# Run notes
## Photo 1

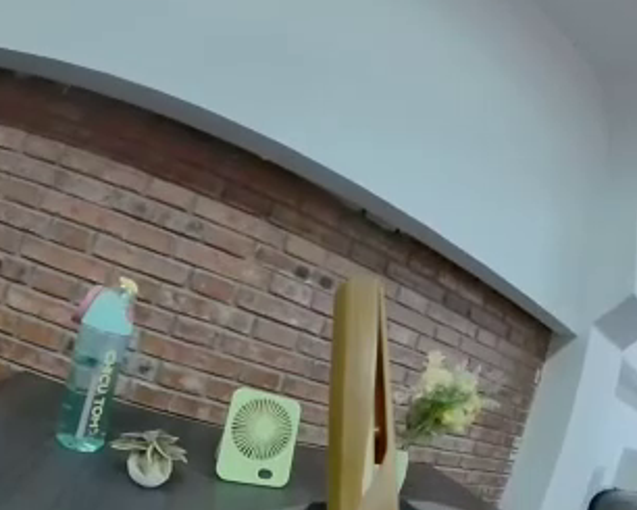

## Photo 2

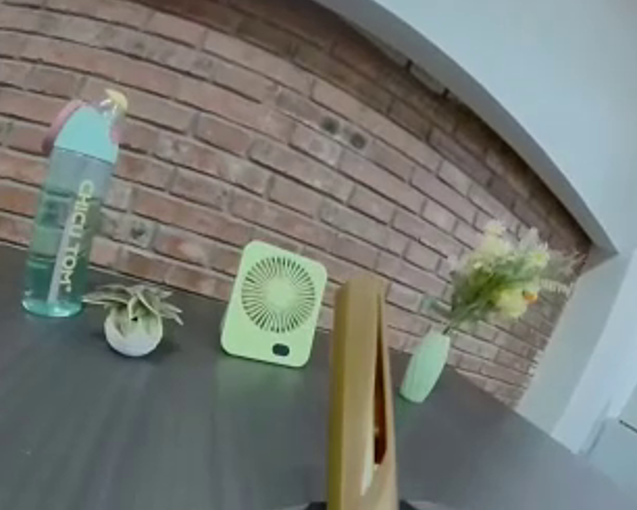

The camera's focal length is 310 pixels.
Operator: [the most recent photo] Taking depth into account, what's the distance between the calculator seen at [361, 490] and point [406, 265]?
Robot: approx. 76.7 centimeters
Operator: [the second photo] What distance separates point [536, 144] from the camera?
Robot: approx. 73.1 centimeters
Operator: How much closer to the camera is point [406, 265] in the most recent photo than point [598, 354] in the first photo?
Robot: 17.4 centimeters
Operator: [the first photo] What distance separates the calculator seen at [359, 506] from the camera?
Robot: approx. 6.8 centimeters
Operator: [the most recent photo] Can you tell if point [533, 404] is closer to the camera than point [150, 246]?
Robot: no
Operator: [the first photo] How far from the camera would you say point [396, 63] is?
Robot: approx. 90.9 centimeters
